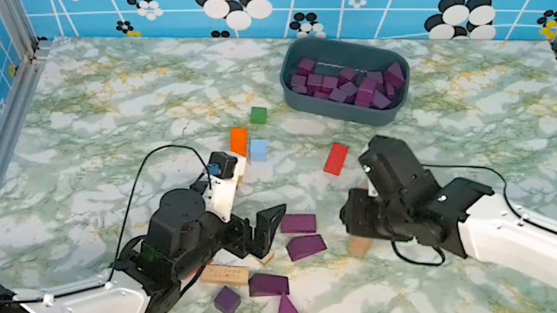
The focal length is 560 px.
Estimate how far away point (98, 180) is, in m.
1.021
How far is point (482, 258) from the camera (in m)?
0.600
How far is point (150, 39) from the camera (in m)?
1.252
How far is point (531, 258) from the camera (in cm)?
54.1
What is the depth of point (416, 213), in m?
0.652
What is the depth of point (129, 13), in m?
1.212
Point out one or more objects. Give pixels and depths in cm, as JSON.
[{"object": "natural wood brick", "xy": [224, 275], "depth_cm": 89.2}, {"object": "teal storage bin", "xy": [343, 81], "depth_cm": 112.9}, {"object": "purple cube", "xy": [227, 301], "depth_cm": 86.3}]
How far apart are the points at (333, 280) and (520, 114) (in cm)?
52.0
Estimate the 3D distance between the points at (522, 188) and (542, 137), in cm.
13.4
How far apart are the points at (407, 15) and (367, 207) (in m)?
0.577
